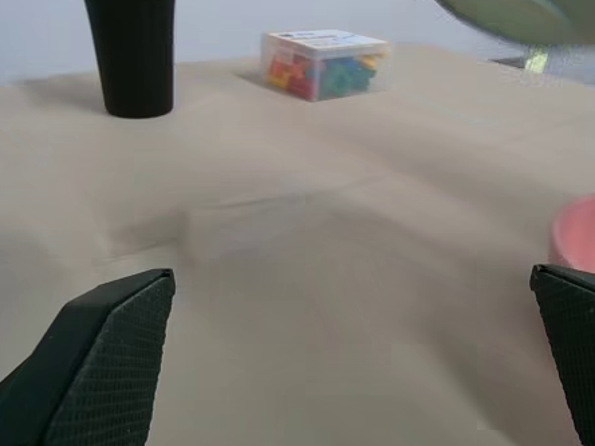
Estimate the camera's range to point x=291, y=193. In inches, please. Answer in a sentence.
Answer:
In this image, the depth of point x=291, y=193 is roughly 14.2 inches.
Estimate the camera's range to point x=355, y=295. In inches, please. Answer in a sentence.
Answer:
In this image, the depth of point x=355, y=295 is roughly 10.2 inches.
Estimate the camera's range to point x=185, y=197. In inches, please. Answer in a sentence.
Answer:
In this image, the depth of point x=185, y=197 is roughly 13.8 inches.
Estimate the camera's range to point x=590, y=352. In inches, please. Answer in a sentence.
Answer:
In this image, the depth of point x=590, y=352 is roughly 3.2 inches.
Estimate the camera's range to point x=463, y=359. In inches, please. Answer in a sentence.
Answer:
In this image, the depth of point x=463, y=359 is roughly 8.7 inches.
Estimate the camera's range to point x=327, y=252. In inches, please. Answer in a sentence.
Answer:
In this image, the depth of point x=327, y=252 is roughly 11.6 inches.
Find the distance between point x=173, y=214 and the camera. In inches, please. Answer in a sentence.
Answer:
The range from the camera to point x=173, y=214 is 12.8 inches.
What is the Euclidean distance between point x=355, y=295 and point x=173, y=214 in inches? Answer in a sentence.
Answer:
Point x=173, y=214 lies at a distance from point x=355, y=295 of about 5.1 inches.
